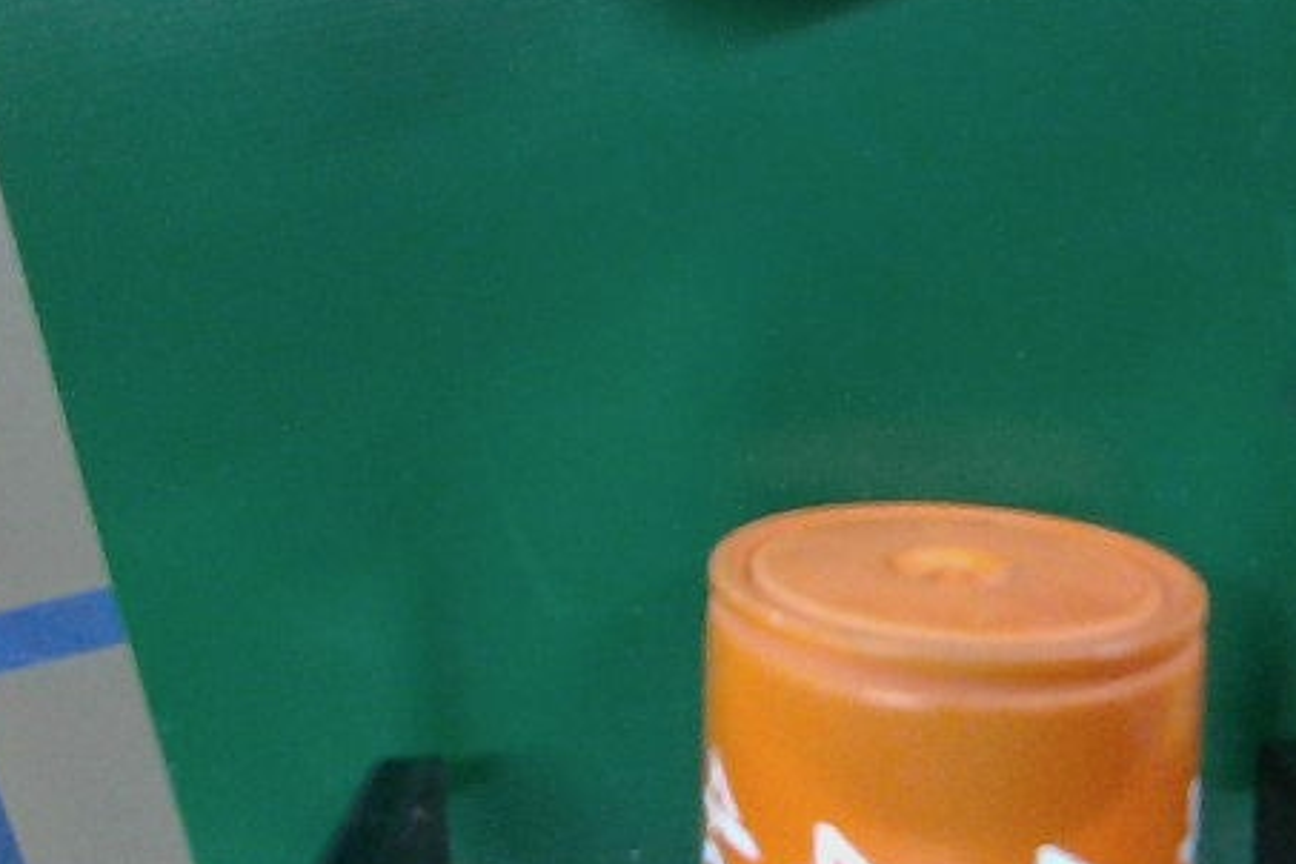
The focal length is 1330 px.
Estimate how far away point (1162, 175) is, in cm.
13.7
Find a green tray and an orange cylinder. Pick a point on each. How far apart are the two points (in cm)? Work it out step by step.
Green tray: at (962, 135), depth ≈ 13.7 cm
Orange cylinder: at (956, 688), depth ≈ 10.5 cm
Offset across the image ≈ 4.8 cm
Depth offset = 13.7 - 10.5 = 3.2 cm
Distance = √(offset across the image² + depth offset²) = √(4.8² + 3.2²) = 5.8 cm
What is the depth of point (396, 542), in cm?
14.3
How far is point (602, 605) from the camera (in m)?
0.144
